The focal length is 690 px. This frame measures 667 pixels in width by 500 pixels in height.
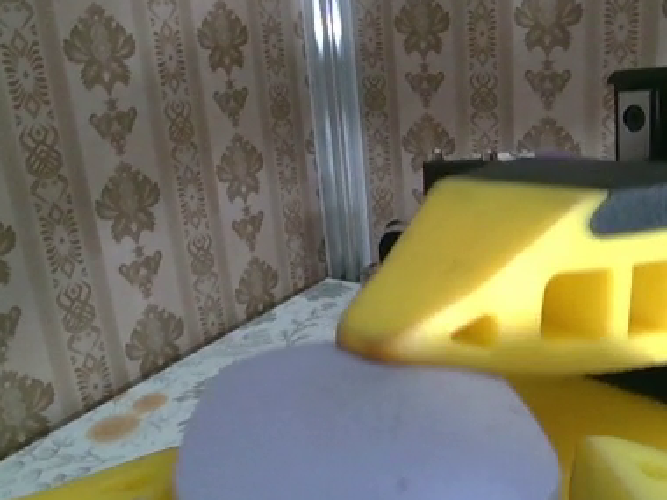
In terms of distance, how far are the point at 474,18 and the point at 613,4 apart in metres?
0.14

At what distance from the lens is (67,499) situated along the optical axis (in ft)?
0.25

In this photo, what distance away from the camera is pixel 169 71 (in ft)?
2.11

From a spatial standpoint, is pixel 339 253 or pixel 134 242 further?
pixel 339 253

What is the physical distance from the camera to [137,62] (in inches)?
24.18

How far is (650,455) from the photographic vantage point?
0.248 ft

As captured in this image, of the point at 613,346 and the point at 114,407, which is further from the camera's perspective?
the point at 114,407

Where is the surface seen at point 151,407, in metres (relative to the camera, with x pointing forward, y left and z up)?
(0.595, 0.153, -0.133)

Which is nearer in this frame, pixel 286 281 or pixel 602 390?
pixel 602 390

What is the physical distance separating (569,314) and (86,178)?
555 mm

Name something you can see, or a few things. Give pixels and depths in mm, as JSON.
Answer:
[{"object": "case", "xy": [367, 490], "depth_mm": 63}]

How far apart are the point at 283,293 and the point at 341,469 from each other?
748 mm

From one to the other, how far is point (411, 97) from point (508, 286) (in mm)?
701

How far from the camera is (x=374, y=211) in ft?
2.77

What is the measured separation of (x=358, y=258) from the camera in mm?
858

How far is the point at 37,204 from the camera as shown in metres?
0.56

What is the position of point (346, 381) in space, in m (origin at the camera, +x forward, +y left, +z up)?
(0.084, -0.002, -0.016)

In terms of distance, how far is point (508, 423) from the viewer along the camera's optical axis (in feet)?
0.24
